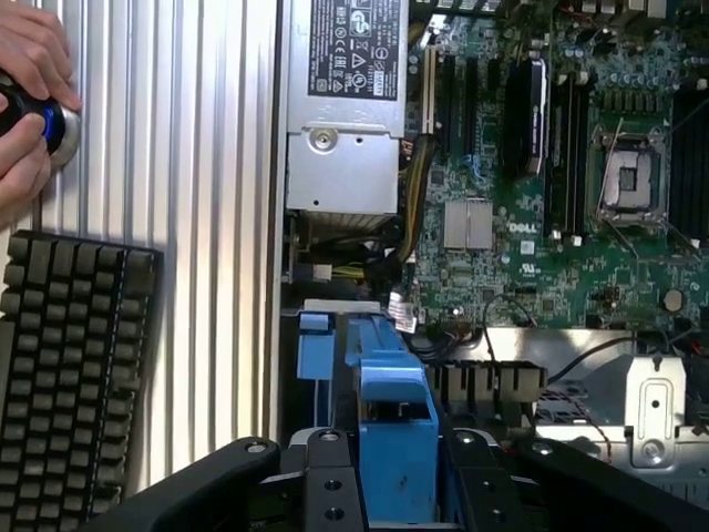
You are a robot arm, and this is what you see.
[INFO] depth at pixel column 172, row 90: 40.2 cm.
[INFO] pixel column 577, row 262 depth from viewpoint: 41.0 cm.
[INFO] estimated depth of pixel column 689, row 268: 41.7 cm.
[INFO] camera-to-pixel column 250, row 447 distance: 10.1 cm.
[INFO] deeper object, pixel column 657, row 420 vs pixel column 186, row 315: Pixel column 186, row 315.
